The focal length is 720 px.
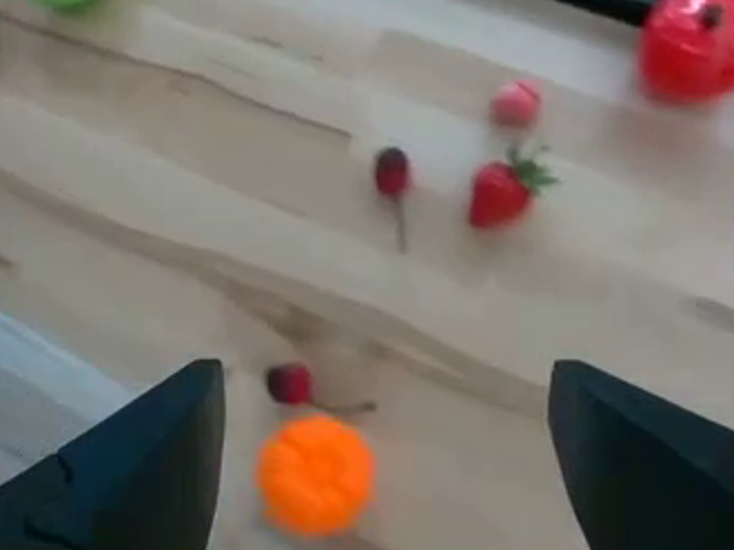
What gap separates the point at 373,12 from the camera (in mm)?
429

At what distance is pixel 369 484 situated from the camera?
31.8 cm

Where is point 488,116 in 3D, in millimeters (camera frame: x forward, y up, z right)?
(403, 88, 67)

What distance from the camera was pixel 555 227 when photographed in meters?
0.380

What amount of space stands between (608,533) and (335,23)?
1.269ft

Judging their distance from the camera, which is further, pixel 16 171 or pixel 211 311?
pixel 16 171

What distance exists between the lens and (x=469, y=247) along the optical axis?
0.379 meters

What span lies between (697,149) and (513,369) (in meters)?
0.156

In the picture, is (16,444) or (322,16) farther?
(322,16)

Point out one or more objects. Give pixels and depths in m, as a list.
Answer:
- orange ball (313, 471): 0.313 m

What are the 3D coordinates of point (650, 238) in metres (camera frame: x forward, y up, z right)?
(0.374, 0.019, 0.145)

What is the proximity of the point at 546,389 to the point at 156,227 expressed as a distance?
222 mm

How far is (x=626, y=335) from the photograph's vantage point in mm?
359

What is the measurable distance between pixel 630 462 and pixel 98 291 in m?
0.347

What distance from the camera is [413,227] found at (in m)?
0.385

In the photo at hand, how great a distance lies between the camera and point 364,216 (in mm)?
389

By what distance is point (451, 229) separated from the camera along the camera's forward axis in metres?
0.383

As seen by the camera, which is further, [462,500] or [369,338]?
[369,338]
